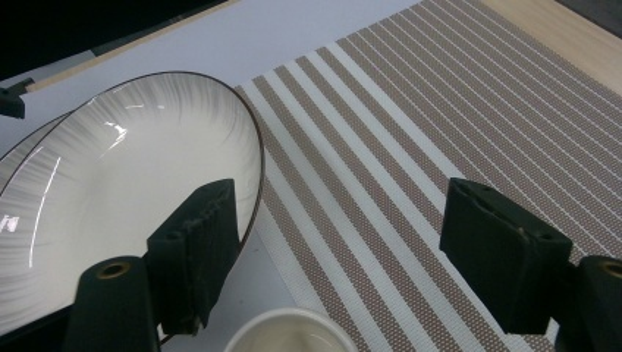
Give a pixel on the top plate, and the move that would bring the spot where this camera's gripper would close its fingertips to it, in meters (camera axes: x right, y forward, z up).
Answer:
(110, 198), offset (-0.158, 0.124, -0.010)

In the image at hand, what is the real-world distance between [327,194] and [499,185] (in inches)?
4.86

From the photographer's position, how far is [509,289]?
70 mm

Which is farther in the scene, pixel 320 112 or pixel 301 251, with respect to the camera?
pixel 320 112

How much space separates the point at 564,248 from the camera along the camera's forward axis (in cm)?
6.3

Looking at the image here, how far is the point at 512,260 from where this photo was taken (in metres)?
0.069

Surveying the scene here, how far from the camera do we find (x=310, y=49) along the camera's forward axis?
0.308 meters

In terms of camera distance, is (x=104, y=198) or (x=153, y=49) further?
(x=153, y=49)

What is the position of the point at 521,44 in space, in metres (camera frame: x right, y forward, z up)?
(0.193, 0.290, 0.120)

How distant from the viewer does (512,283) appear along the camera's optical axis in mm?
69

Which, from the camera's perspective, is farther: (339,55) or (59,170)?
(339,55)

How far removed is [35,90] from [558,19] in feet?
1.791

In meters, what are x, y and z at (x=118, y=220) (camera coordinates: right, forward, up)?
(-0.138, 0.228, -0.032)

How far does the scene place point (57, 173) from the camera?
239 millimetres

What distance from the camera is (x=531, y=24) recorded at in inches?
12.96

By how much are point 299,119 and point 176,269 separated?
215 mm

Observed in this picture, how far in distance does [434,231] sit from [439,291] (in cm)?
3.9

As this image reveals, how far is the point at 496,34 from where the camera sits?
0.979ft
